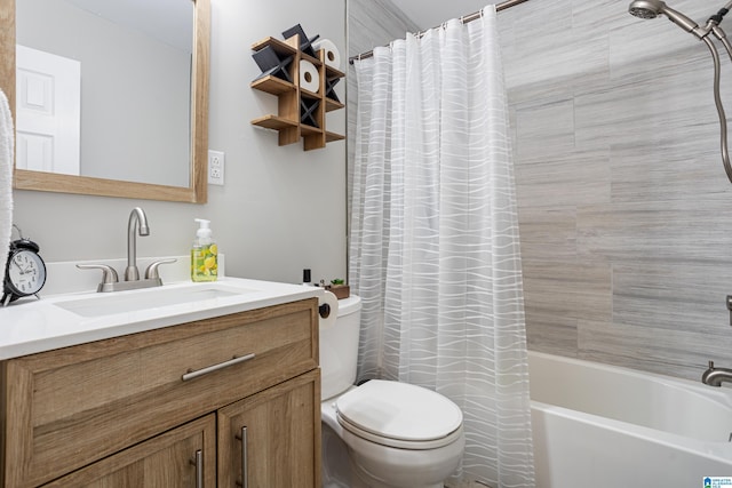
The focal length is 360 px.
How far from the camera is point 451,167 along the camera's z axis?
140cm

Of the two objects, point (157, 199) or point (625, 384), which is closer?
point (157, 199)

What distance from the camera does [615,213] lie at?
5.78 feet

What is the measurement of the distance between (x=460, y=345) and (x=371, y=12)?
1.86 metres

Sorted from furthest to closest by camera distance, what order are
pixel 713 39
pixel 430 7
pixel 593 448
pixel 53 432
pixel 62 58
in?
pixel 430 7
pixel 713 39
pixel 593 448
pixel 62 58
pixel 53 432

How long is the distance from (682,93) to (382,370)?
1821 mm

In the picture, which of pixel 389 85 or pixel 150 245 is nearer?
pixel 150 245

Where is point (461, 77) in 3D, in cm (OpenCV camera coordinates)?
(37, -65, 142)

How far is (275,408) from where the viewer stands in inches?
32.8

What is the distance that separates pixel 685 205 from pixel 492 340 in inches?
43.9

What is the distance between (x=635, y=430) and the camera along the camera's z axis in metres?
1.15

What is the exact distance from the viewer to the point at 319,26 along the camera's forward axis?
5.81ft

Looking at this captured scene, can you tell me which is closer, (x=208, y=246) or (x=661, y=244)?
(x=208, y=246)

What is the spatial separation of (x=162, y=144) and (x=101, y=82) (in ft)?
0.72

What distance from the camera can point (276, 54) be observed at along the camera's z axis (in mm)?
1426

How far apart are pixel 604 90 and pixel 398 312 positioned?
58.6 inches

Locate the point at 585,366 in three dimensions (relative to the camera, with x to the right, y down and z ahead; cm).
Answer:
(105, 59, 175)

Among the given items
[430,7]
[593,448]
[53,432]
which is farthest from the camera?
[430,7]

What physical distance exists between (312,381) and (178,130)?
0.91m

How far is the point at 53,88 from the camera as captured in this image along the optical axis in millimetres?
952

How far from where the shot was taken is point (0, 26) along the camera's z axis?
2.86 ft

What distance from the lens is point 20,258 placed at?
2.69ft

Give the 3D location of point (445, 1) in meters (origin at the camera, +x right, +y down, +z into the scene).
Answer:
(0.47, -1.45, 2.17)
